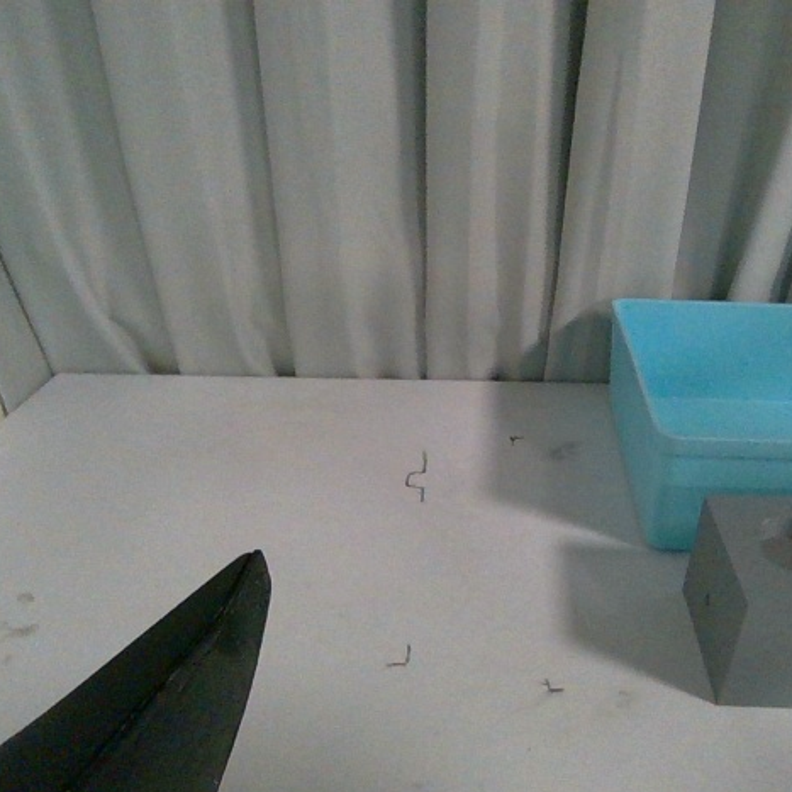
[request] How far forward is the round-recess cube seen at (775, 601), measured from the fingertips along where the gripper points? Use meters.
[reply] Looks like 0.166 meters.
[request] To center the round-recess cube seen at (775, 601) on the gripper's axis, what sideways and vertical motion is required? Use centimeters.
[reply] It's 14.4 centimeters to the right and 17.7 centimeters down in the gripper's frame.
